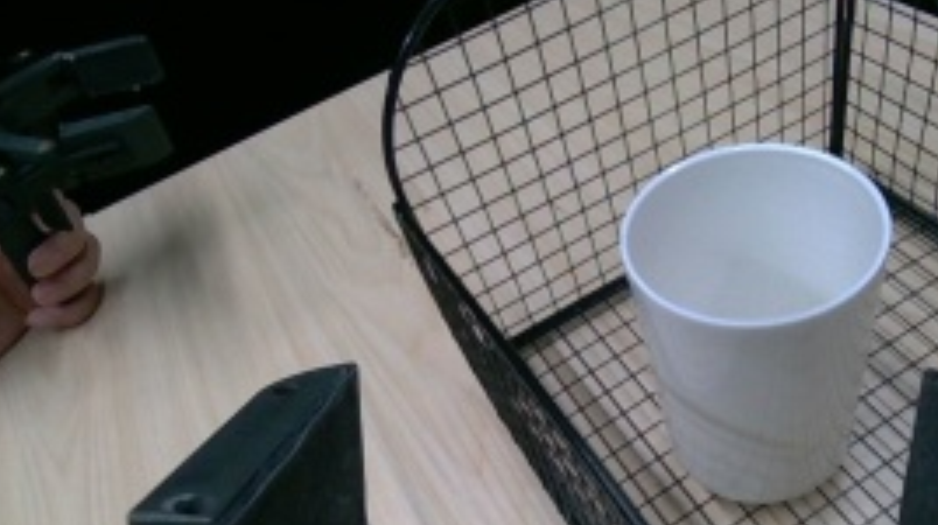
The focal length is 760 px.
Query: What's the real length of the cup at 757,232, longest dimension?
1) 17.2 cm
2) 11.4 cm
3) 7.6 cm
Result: 2
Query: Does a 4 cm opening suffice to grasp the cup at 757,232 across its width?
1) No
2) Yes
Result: 1
